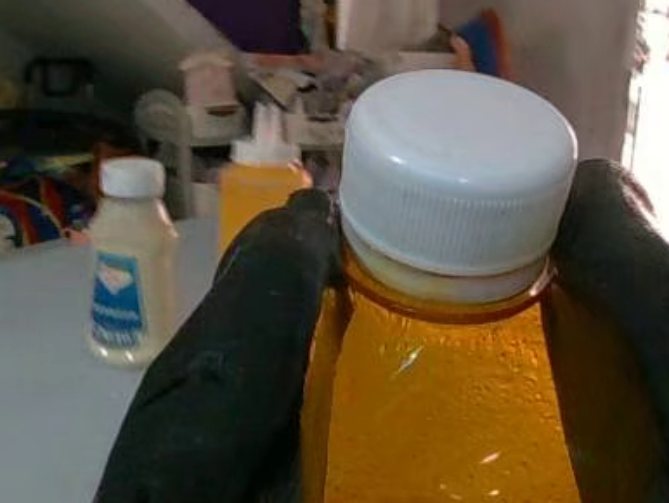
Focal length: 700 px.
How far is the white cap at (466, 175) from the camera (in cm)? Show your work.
True size ≈ 2.6 cm
Opposite edges: (344, 158), (569, 190)
Apparent size = sqrt((569 - 344)^2 + (190 - 158)^2) = 227 px
Depth = focal length * true size / apparent size = 700 * 2.6 / 227 = 8.0 cm
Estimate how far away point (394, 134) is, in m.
0.076
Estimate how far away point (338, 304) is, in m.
0.080
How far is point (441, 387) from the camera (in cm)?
8.9
